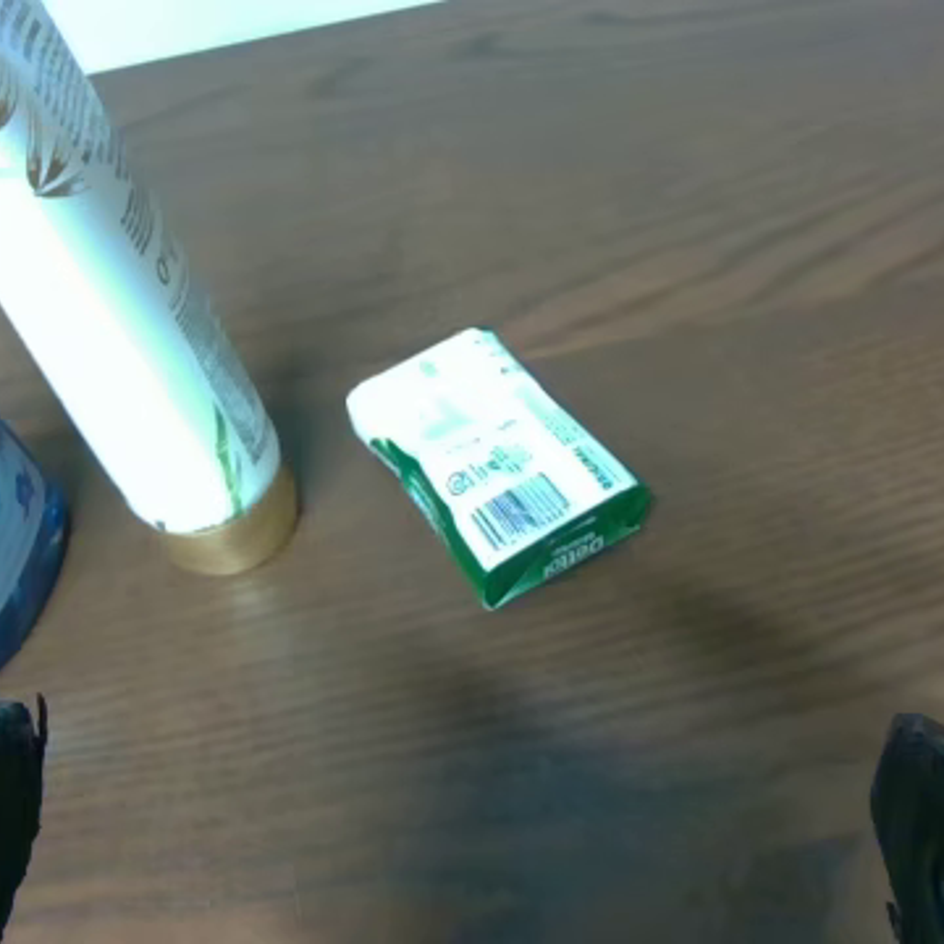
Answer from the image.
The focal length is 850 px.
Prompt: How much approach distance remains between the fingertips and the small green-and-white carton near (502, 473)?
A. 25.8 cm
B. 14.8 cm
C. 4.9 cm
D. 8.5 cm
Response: B.

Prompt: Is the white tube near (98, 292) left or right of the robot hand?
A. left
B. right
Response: A.

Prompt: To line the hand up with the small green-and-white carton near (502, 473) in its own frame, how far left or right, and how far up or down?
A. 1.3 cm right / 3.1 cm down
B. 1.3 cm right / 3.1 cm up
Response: A.

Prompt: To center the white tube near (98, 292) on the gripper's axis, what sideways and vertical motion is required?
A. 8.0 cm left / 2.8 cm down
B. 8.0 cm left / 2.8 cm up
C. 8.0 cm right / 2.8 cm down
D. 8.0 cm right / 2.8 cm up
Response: B.

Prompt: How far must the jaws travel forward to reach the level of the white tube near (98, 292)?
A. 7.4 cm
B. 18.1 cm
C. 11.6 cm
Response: C.

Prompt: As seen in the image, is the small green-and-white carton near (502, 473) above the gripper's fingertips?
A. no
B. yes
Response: B.

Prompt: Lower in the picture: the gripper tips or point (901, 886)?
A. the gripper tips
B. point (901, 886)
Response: B.

